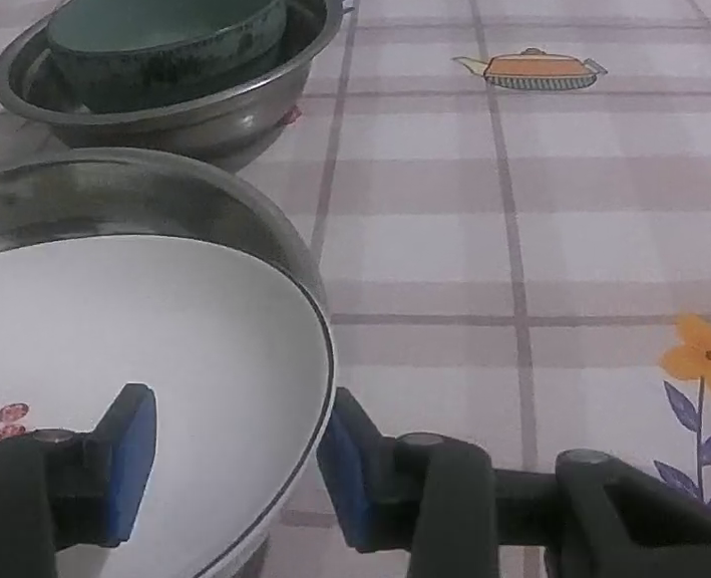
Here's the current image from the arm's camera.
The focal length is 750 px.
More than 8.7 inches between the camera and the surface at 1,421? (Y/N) N
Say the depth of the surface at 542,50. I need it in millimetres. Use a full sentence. In camera coordinates, the surface at 542,50 has a depth of 382 millimetres.
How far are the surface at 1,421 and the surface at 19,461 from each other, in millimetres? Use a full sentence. The segment joining the surface at 1,421 and the surface at 19,461 has a length of 103 millimetres.
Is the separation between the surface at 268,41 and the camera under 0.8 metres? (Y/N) Y
